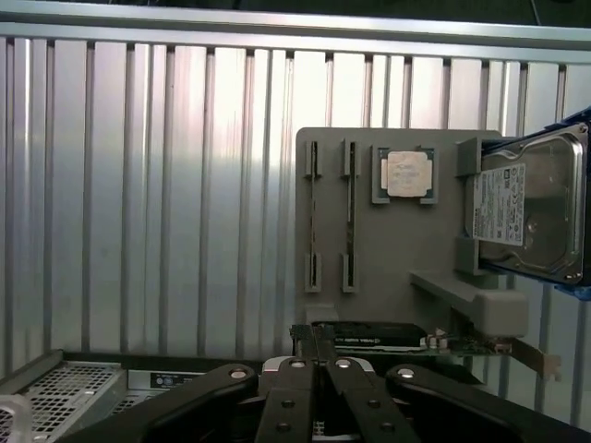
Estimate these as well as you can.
(1) In this picture, how far from the camera is the surface at x=583, y=228? Report lengths in inches.
Solution: ~8.6in
(2) In this picture, how far from the camera is the surface at x=333, y=270? Report lengths in inches.
Solution: ~14.2in
(3) In this picture, how far from the camera is the surface at x=195, y=245? Report lengths in inches.
Solution: ~14.6in
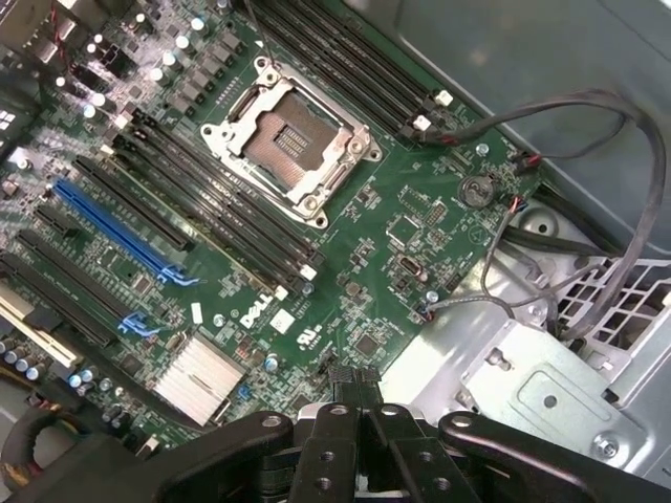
(4) In this picture, how far from the camera is the surface at x=134, y=350? Report lengths in inches.
Solution: ~10.8in
(5) In this picture, how far from the camera is the surface at x=37, y=288? Report lengths in inches.
Solution: ~10.4in
(6) In this picture, how far from the camera is the surface at x=326, y=20? Report lengths in inches.
Solution: ~10.4in
